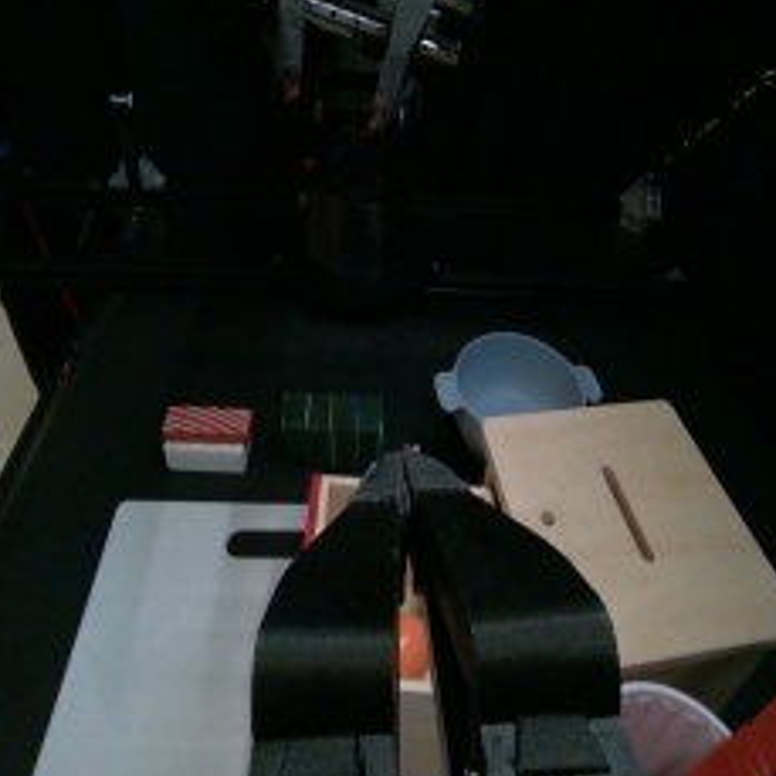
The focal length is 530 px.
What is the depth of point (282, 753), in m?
0.070
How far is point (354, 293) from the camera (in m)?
0.635
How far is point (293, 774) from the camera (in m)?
0.068
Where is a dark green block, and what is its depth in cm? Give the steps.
Position in the image: (333, 418)
Endpoints: (282, 430), (380, 434)
Apparent size = √((380 - 282)² + (434 - 430)²) = 98 px
True size ≈ 8.8 cm
Distance = focal length × true size / apparent size = 530 × 8.8 / 98 = 47.6 cm
